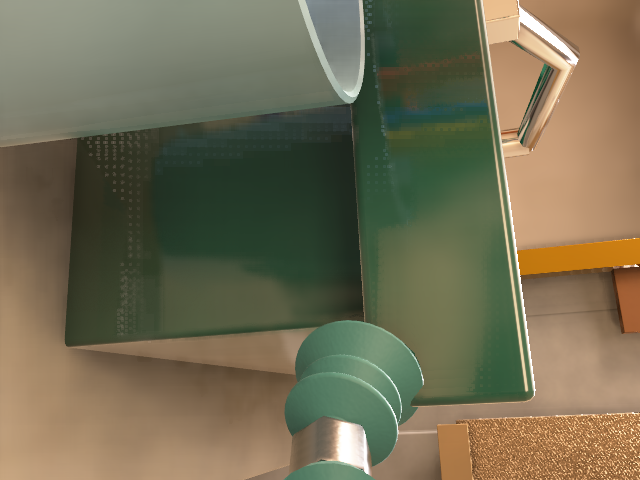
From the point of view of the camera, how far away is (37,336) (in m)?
0.159

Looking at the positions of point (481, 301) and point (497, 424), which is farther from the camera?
point (497, 424)

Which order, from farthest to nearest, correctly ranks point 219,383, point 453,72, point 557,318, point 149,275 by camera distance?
1. point 557,318
2. point 219,383
3. point 149,275
4. point 453,72

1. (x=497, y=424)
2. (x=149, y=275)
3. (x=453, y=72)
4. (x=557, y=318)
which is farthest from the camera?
(x=557, y=318)

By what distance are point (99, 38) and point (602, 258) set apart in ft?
5.639

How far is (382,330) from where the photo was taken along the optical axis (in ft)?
0.361

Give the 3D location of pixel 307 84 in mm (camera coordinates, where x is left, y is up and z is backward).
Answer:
(2, 23, -89)

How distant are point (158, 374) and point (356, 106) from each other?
131mm

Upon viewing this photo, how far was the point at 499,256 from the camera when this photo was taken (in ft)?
0.375

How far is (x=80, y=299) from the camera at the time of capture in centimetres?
17.1

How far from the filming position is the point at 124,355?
0.645 ft

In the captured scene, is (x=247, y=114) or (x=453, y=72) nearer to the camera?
(x=247, y=114)

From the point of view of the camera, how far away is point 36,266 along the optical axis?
0.162 meters

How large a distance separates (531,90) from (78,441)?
1839mm

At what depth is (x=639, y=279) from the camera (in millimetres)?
1606

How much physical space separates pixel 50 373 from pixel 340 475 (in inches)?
4.18

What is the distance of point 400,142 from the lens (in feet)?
0.410

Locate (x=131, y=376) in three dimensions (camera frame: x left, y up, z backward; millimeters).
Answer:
(61, -44, -199)

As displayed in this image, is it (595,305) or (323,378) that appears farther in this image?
(595,305)

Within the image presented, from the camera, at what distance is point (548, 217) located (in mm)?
1699

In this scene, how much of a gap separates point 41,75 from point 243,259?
0.080 meters

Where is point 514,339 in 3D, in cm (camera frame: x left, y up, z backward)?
(-3.5, -1.8, -11.0)
